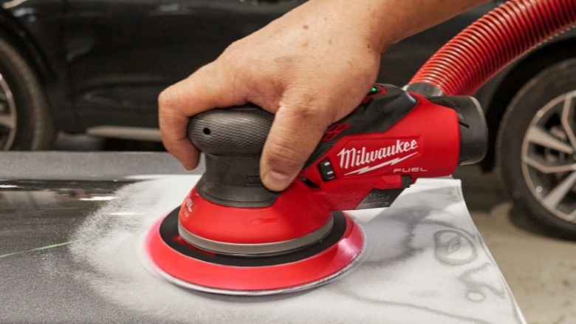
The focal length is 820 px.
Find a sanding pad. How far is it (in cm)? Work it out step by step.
Position in the image: (252, 268)
Edge pixels: (151, 262), (359, 258)
Apparent size = sqrt((359 - 151)^2 + (262 - 258)^2) = 208 px
Physical size ≈ 14.8 cm
Distance = focal length * physical size / apparent size = 820 * 14.8 / 208 = 58.3 cm
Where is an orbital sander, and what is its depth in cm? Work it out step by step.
Position in the image: (317, 197)
Edge pixels: (152, 262), (480, 111)
Apparent size = sqrt((480 - 152)^2 + (262 - 111)^2) = 361 px
Physical size ≈ 25.8 cm
Distance = focal length * physical size / apparent size = 820 * 25.8 / 361 = 58.6 cm
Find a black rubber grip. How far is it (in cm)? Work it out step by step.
Position in the image: (231, 131)
Edge pixels: (187, 134), (269, 127)
Apparent size = sqrt((269 - 187)^2 + (134 - 127)^2) = 82 px
Physical size ≈ 5.6 cm
Distance = focal length * physical size / apparent size = 820 * 5.6 / 82 = 56.0 cm
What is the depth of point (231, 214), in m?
0.579
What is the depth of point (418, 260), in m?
0.615
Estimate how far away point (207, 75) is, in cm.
55.6
